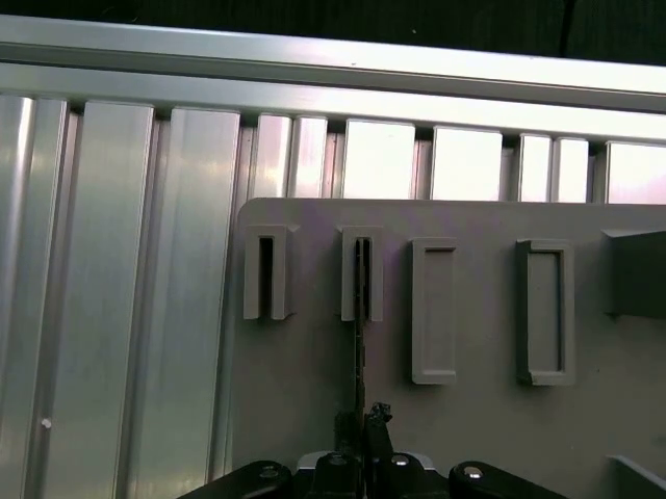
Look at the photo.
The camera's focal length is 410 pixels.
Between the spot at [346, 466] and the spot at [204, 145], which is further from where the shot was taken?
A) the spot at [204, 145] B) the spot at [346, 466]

A

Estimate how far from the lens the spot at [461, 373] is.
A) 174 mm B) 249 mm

A

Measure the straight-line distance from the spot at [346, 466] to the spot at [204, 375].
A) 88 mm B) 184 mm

A

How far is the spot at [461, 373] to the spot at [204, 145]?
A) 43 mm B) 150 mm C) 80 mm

B

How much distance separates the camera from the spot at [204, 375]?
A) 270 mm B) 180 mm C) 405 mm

B

